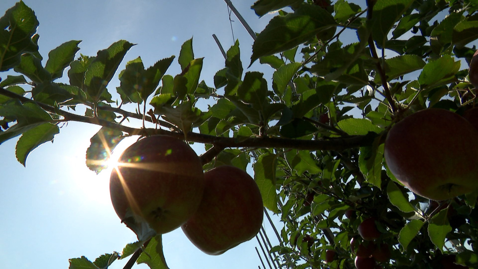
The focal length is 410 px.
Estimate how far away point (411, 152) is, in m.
0.34
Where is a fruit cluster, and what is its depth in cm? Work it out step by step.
Location: (185, 195)
Edges: (115, 168), (261, 223)
Span in the image = √((261 − 115)² + (223 − 168)²) = 156 px
True span ≈ 12.9 cm
Depth = focal length × true span ÷ span in the image = 410 × 12.9 ÷ 156 = 33.9 cm
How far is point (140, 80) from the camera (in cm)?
36.8
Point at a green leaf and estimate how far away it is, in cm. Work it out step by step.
Location: (291, 31)
Edges: (252, 50), (327, 11)
Span in the image = √((327 − 252)² + (50 − 11)²) = 85 px
True span ≈ 6.9 cm
Depth = focal length × true span ÷ span in the image = 410 × 6.9 ÷ 85 = 33.3 cm
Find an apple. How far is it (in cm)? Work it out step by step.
Location: (157, 183)
Edges: (121, 218), (192, 149)
Span in the image = √((192 − 121)² + (218 − 149)²) = 99 px
True span ≈ 8.0 cm
Depth = focal length × true span ÷ span in the image = 410 × 8.0 ÷ 99 = 33.1 cm
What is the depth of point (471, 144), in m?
0.34
